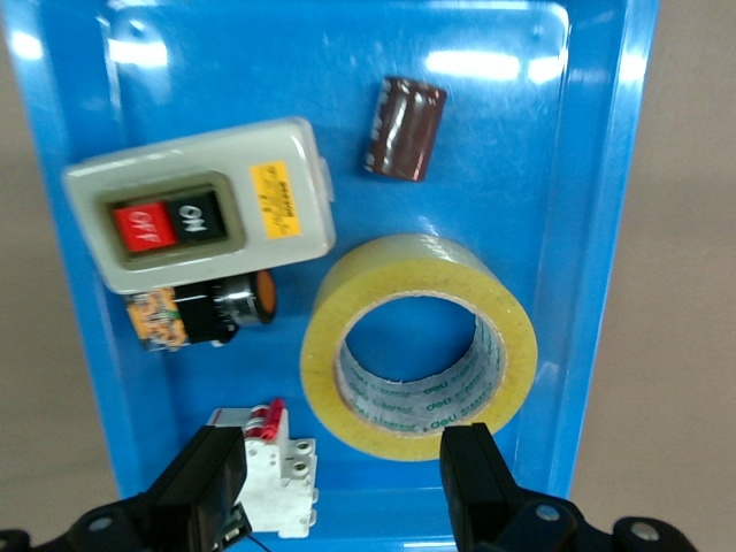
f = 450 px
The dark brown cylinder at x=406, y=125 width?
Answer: 2.9cm.
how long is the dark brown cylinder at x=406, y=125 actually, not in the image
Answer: 4.2cm.
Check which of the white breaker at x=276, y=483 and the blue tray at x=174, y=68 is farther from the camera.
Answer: The white breaker.
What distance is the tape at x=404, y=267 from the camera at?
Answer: 19.5cm.
